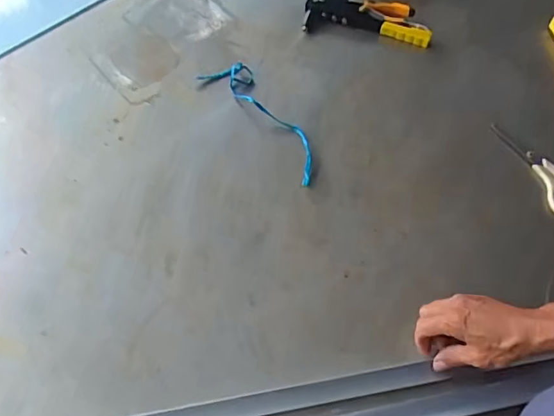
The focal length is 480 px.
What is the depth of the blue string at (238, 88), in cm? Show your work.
Edges: (201, 75), (310, 186)
Real span ≈ 25.4 cm
Span in pixels = √((310 - 201)² + (186 - 75)²) = 156 px
Depth = focal length × real span / span in pixels = 480 × 25.4 / 156 = 78.2 cm
